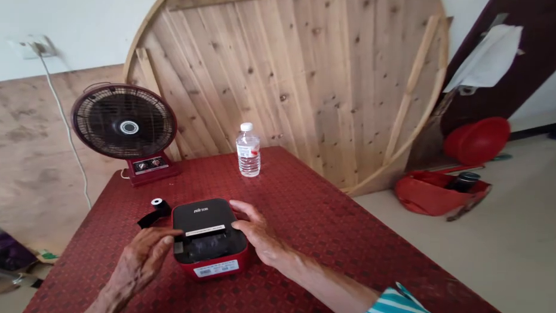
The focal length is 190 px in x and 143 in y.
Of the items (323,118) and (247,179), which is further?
(323,118)

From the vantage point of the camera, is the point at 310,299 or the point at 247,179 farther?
the point at 247,179

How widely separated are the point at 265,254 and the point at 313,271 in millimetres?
64

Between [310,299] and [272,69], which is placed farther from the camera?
[272,69]

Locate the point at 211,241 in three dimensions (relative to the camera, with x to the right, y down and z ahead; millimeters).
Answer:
(-96, 173, 269)

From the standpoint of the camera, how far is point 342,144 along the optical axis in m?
1.278

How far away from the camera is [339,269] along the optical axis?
378mm

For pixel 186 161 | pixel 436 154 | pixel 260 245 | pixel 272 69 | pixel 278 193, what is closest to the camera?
pixel 260 245

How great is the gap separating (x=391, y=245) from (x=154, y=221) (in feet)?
1.679

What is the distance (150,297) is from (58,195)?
3.112 ft

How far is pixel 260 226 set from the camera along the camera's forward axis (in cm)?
30.0

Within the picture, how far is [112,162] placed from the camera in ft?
2.590

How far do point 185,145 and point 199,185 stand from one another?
1.198ft

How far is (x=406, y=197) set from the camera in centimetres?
160.7

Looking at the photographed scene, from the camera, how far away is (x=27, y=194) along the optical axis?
1.911 feet

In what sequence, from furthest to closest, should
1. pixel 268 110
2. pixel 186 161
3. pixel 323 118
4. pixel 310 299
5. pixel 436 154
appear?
pixel 436 154
pixel 323 118
pixel 268 110
pixel 186 161
pixel 310 299

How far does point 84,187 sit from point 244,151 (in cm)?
83.1

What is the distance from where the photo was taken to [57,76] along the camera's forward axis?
0.502 meters

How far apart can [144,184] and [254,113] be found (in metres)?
0.629

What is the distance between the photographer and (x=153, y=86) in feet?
2.149

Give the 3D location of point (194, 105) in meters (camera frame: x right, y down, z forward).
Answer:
(-0.346, -0.293, 0.783)

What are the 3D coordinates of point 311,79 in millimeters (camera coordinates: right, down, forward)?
(129, -443, 992)

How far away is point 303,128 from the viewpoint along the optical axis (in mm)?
1097
